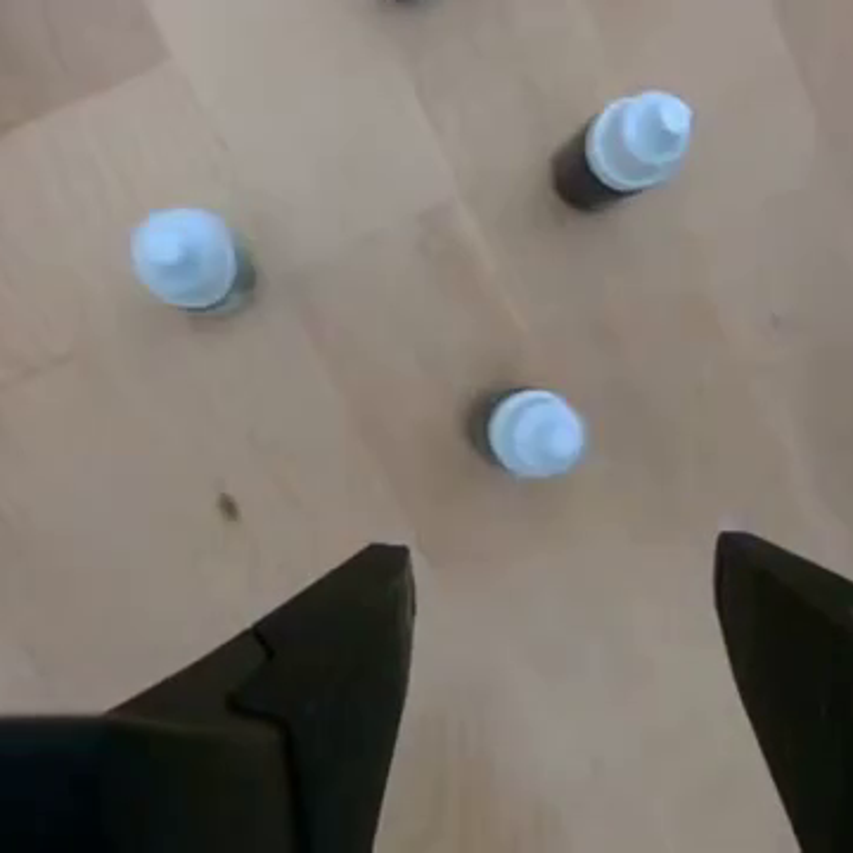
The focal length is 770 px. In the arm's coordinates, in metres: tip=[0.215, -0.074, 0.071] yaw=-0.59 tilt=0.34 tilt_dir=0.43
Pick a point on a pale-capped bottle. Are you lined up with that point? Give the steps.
Pale-capped bottle: pixel (539, 437)
Spot straight below the gripper: (486, 488)
Error right in the image ≈ 0.005 m
Error up in the image ≈ 0.014 m
Image right, in the arm's axes = (cos(yaw), sin(yaw)) = (cos(-0.59), sin(-0.59)) = (0.831, -0.556)
Image up, in the arm's axes = (-sin(yaw), cos(yaw)) = (0.556, 0.831)
Move = error right × image right + error up × image up = 0.005 × (0.831, -0.556) + 0.014 × (0.556, 0.831) = (0.012, 0.009) m
New position = tip + move = (0.215, -0.074) + (0.012, 0.009) = (0.227, -0.065) m
Length of the move = √(0.012² + 0.009²) = 0.015 m
Lined up (within 0.02 m)? 0.015 < 0.02, so yes
